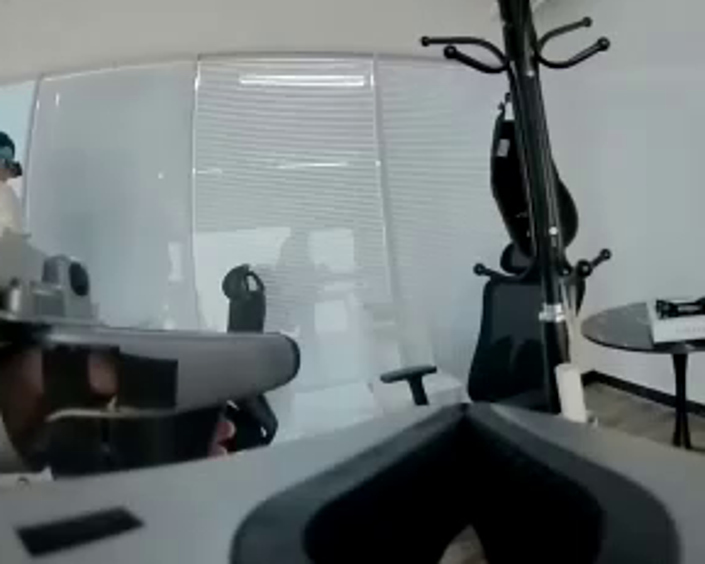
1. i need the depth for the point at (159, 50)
1.940 m
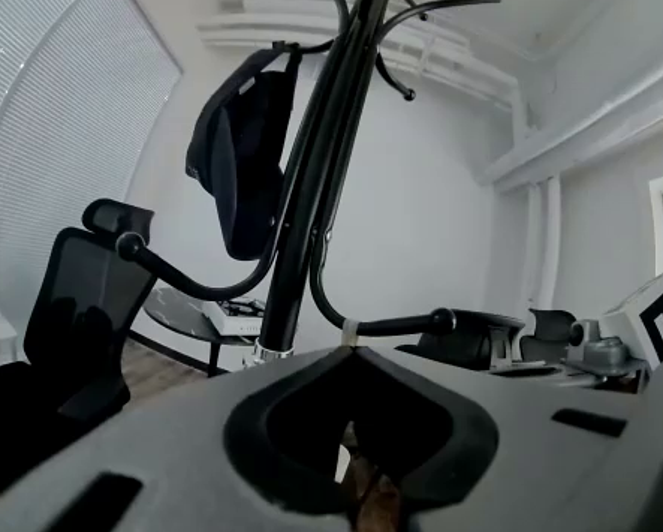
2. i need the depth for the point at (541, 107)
1.097 m
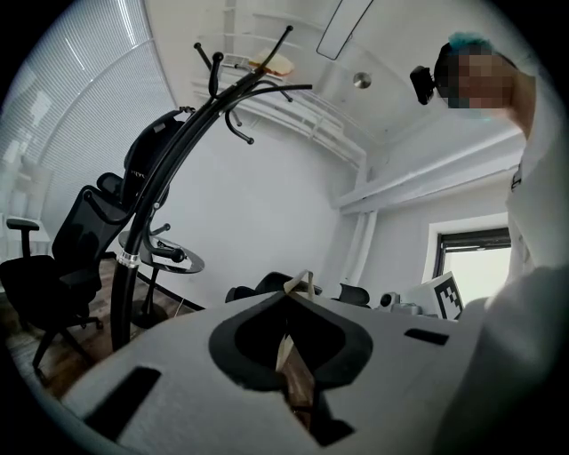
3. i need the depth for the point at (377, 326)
0.051 m
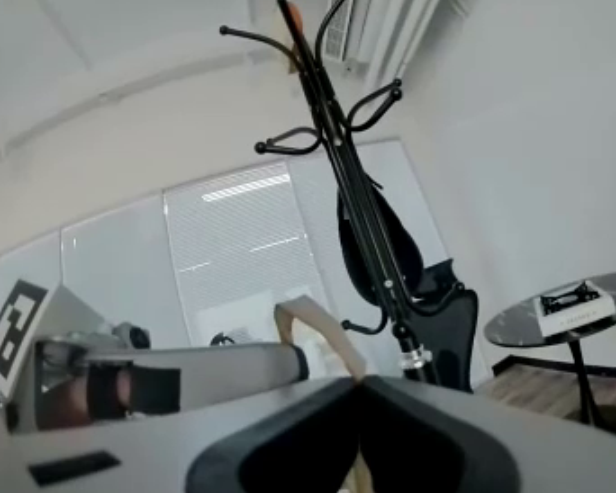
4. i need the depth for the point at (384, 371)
1.861 m
